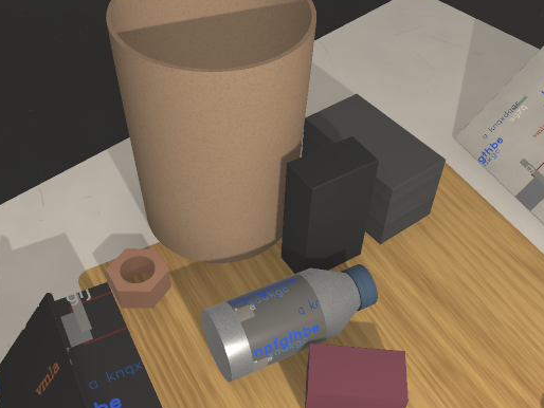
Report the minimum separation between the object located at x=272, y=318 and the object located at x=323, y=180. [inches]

0.4

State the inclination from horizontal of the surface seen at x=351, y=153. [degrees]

0

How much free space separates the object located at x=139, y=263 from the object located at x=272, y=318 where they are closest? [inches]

1.7

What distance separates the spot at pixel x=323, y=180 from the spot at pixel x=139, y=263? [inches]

6.1

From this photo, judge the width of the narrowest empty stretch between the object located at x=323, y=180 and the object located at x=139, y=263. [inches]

3.4

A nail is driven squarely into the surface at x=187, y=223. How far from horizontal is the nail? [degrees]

2

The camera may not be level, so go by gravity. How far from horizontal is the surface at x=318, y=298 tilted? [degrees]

23

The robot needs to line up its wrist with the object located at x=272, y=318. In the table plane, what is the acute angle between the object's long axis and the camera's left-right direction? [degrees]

27

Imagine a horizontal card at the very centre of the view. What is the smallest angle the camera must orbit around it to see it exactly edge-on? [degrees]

46

